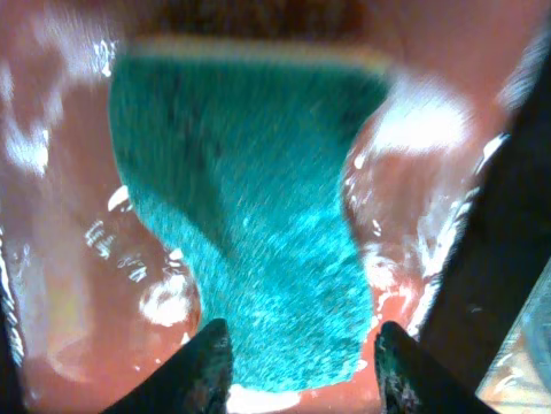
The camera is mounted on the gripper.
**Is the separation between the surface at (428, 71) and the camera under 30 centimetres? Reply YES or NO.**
YES

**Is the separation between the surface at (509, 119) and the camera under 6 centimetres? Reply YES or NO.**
NO

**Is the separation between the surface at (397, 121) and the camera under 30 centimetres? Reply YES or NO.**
YES

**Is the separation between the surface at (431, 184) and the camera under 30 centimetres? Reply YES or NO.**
YES

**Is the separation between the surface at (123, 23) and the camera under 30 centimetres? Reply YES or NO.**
YES

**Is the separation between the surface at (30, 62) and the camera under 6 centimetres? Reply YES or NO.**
NO

